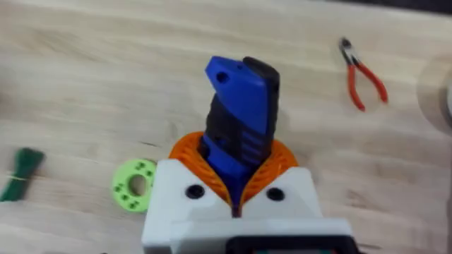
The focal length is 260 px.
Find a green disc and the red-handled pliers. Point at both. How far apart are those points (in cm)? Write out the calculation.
Green disc: pixel (138, 168), depth ≈ 44.9 cm
Red-handled pliers: pixel (354, 63), depth ≈ 47.0 cm
Offset across the image ≈ 42.8 cm
Depth offset = 47.0 - 44.9 = 2.1 cm
Total distance = √(offset across the image² + depth offset²) = √(42.8² + 2.1²) = 42.9 cm
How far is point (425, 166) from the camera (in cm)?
44.8
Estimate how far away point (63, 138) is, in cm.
47.9
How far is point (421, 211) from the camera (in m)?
0.437
